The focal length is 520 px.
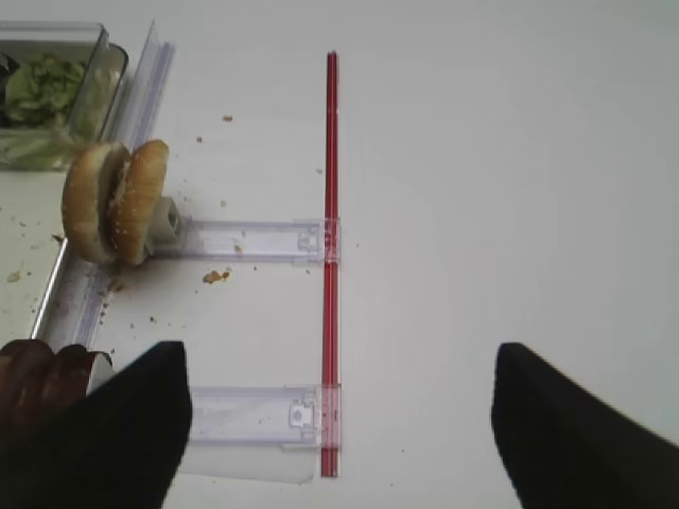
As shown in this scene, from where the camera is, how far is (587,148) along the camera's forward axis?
462 millimetres

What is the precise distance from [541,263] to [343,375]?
175 millimetres

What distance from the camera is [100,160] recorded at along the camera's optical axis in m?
0.31

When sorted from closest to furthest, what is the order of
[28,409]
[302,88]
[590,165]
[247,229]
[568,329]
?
1. [28,409]
2. [568,329]
3. [247,229]
4. [590,165]
5. [302,88]

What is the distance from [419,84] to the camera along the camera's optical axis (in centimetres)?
50.2

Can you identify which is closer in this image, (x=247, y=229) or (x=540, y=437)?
(x=540, y=437)

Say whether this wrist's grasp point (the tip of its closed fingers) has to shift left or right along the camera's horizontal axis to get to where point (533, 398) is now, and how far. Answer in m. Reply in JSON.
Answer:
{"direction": "right", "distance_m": 0.036}

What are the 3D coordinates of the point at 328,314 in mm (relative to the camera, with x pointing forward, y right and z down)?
(362, -10, 53)

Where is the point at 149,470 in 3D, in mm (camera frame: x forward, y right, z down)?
(98, -36, 43)

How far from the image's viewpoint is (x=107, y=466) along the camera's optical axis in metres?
0.08

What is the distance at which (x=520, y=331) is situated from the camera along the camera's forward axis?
14.27 inches

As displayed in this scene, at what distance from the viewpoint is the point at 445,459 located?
0.32 m

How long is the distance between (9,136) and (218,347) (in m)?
0.22

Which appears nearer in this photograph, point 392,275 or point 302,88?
point 392,275

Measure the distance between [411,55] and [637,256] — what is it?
28.2 centimetres

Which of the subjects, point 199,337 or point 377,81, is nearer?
point 199,337

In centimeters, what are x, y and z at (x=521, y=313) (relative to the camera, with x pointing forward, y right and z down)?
(37.0, 12.7, 5.3)

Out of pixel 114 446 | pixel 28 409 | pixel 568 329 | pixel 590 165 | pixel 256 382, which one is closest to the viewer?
pixel 114 446

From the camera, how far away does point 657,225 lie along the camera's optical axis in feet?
1.37

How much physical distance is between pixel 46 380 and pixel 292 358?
141mm

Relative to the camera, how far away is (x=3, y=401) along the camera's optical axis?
259 millimetres

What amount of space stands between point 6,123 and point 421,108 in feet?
1.16

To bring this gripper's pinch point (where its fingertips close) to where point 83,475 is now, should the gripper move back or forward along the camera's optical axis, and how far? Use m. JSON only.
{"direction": "back", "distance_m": 0.045}

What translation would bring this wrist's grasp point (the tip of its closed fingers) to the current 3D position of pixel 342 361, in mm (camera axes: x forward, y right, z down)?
(225, 0, 49)

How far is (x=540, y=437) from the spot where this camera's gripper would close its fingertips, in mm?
44

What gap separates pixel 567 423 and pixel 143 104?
465mm

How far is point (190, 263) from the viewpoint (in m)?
0.38
